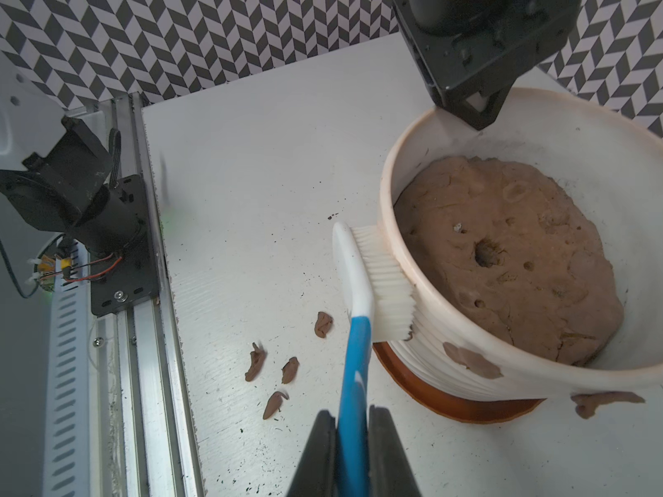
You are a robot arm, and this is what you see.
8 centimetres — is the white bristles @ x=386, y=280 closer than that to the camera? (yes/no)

No.

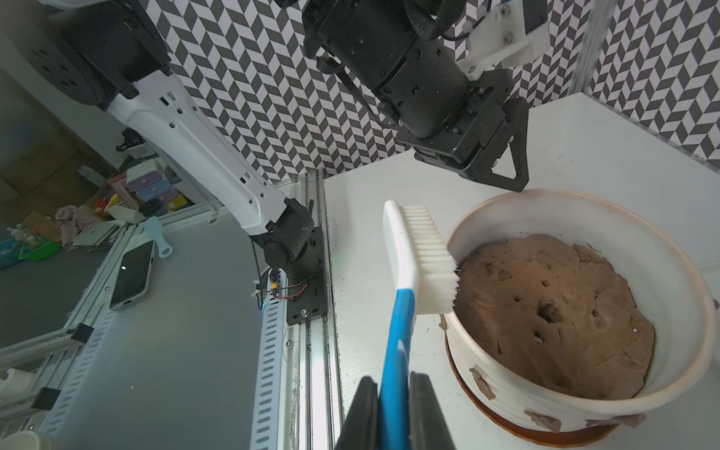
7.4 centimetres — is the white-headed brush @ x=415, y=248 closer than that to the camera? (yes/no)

No.

